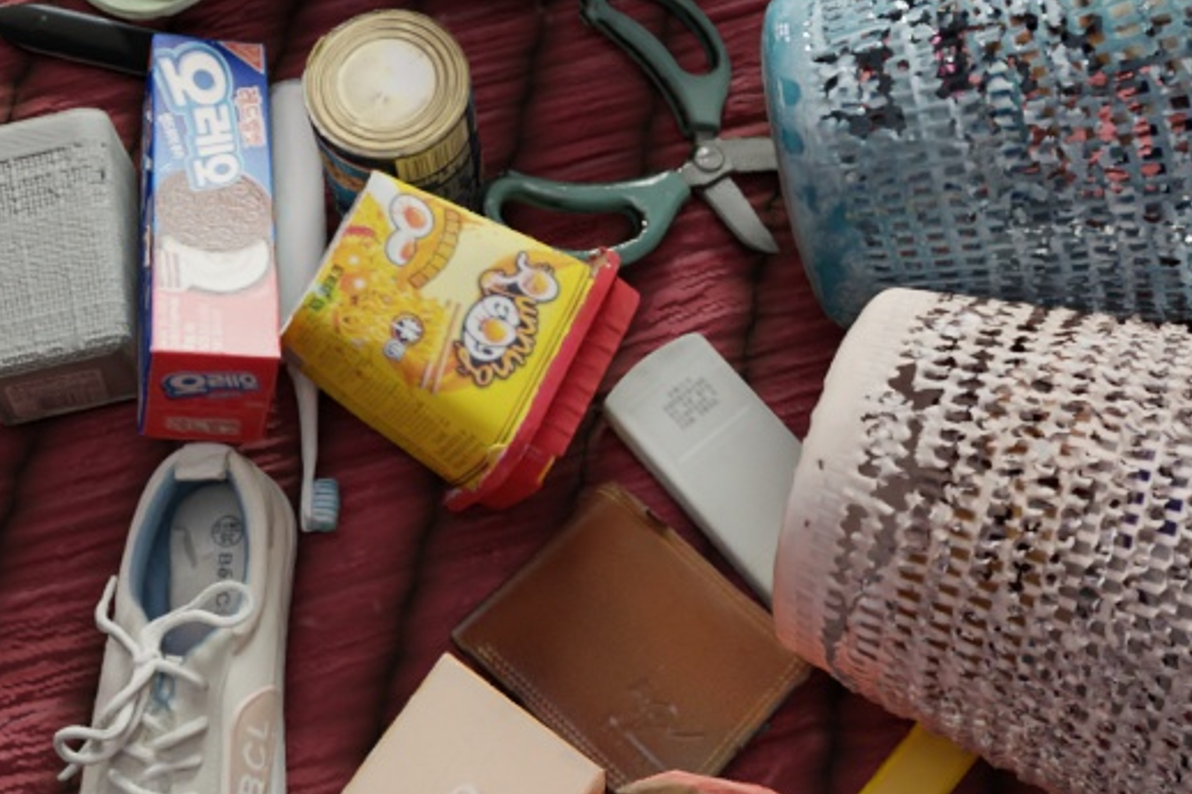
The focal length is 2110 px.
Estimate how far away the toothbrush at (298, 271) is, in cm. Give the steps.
Opposite edges: (296, 80), (313, 533)
Actual span parallel to the image plane ≈ 21.0 cm
Span in the image = √((313 - 296)² + (533 - 80)²) = 453 px
Depth = focal length × actual span / span in the image = 2110 × 21.0 / 453 = 97.8 cm
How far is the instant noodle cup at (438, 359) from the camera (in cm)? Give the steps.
Opposite edges: (320, 264), (587, 411)
Actual span parallel to the image plane ≈ 13.0 cm
Span in the image = √((587 - 320)² + (411 - 264)²) = 305 px
Depth = focal length × actual span / span in the image = 2110 × 13.0 / 305 = 89.9 cm
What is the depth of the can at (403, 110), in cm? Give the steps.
Opposite edges: (347, 19), (347, 211)
Actual span parallel to the image plane ≈ 8.7 cm
Span in the image = 211 - 19 = 192 px
Depth = focal length × actual span / span in the image = 2110 × 8.7 / 192 = 95.6 cm
